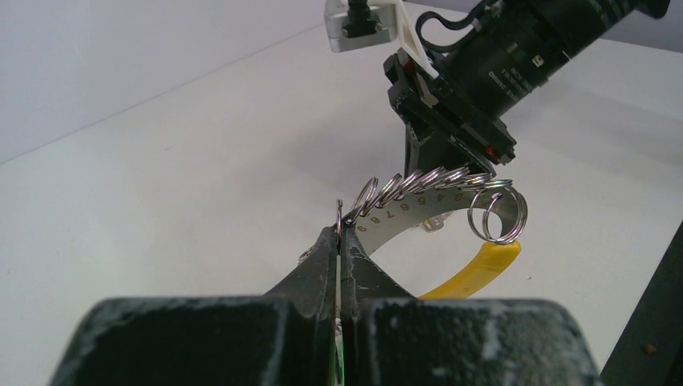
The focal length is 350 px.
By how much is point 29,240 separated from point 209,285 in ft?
0.79

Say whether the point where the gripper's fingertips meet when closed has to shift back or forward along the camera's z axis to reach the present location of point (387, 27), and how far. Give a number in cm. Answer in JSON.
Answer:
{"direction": "forward", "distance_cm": 5.0}

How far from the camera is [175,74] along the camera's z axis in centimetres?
61.6

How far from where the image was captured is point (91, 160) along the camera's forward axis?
0.49 m

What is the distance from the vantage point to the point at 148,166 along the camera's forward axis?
1.519 feet

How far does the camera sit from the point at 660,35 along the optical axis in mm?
563

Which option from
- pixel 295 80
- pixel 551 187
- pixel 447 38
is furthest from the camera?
pixel 447 38

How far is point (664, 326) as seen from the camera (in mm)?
261

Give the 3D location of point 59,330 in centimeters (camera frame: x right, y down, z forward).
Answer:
(-25.1, 11.8, 30.3)

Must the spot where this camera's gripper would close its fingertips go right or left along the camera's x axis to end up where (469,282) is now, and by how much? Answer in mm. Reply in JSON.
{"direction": "right", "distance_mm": 67}

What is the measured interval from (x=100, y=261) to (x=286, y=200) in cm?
19.9

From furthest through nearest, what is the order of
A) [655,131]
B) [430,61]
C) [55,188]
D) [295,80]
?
[295,80] → [55,188] → [655,131] → [430,61]

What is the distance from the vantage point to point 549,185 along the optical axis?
1.194ft

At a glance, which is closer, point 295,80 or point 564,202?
point 564,202

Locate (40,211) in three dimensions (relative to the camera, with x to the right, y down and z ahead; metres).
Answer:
(-0.370, 0.018, 0.419)

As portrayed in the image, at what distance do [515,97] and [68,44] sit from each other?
0.60 metres

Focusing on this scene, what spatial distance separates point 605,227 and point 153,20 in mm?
674

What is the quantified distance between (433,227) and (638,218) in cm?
19.1

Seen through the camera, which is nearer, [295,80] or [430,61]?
[430,61]

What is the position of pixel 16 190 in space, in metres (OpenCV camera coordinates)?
(-0.432, -0.008, 0.453)

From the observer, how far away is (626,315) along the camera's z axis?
262 mm

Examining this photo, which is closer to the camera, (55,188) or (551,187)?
(551,187)

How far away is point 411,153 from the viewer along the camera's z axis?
0.27 metres

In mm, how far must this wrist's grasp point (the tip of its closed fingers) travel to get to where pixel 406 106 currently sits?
112

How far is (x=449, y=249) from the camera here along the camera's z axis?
319 millimetres

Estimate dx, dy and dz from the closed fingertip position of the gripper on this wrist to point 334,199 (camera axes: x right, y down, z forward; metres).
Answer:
(-0.009, -0.014, 0.233)

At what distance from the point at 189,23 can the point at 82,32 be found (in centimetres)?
15.9
